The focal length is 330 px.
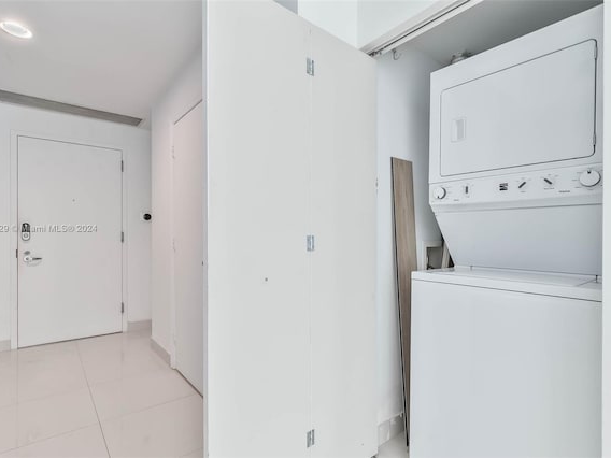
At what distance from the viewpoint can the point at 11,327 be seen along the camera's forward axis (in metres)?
3.29

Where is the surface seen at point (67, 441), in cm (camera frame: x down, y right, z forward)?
(121, -136, 188)

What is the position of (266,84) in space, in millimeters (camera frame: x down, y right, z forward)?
(-598, -163, 1368)

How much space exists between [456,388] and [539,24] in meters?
1.95

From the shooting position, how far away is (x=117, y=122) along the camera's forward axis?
3.82 metres

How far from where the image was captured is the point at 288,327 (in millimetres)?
1433

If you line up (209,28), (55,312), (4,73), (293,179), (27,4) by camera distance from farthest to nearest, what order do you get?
(55,312), (4,73), (27,4), (293,179), (209,28)

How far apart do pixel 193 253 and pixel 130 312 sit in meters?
2.06

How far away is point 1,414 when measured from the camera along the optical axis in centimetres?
213

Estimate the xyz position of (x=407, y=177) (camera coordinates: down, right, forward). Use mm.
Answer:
(-323, 642, 2096)

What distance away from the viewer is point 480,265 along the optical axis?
1798 mm

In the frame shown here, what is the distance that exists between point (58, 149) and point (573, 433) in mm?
4575

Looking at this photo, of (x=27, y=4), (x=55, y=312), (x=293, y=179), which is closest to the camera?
(x=293, y=179)

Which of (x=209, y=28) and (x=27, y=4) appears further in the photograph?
(x=27, y=4)

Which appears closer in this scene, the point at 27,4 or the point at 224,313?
the point at 224,313

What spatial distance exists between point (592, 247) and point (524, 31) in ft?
4.21

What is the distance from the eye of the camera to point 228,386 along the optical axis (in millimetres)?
1248

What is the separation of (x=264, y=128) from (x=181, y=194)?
1667mm

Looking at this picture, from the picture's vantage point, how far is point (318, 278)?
1.56m

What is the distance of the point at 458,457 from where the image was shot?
1.51 m

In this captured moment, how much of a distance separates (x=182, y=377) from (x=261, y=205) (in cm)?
210

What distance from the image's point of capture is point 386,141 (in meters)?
1.99

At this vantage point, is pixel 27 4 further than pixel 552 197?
Yes
